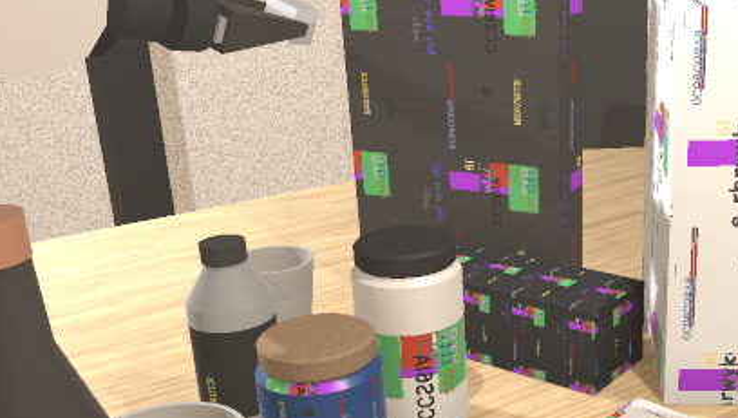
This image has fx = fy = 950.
How much distance separates the camera from the surface at (x=650, y=304)?

29.5 inches

Is the jar at (x=324, y=409) more than 12 inches from where the picture was taken?

Yes

Please report the distance between the lens and the surface at (x=563, y=190).

30.3 inches

the depth at the surface at (x=438, y=127)?

31.9 inches

Any idea how far the surface at (x=438, y=127) is from the jar at (x=324, y=409)?

13.5 inches

